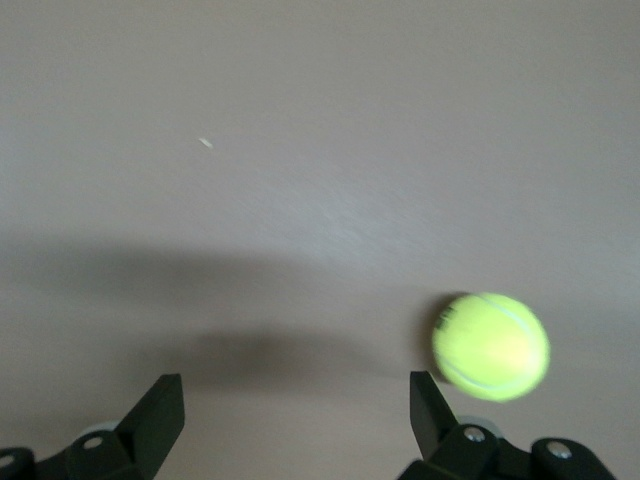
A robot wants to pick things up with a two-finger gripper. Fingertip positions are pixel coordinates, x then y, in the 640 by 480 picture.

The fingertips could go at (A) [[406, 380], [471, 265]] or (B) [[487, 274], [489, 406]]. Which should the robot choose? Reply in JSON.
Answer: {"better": "B", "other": "slips"}

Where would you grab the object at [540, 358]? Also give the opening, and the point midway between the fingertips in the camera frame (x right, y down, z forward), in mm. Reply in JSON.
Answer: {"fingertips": [[450, 400], [503, 280]], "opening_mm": 87, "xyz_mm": [102, 65, 254]}

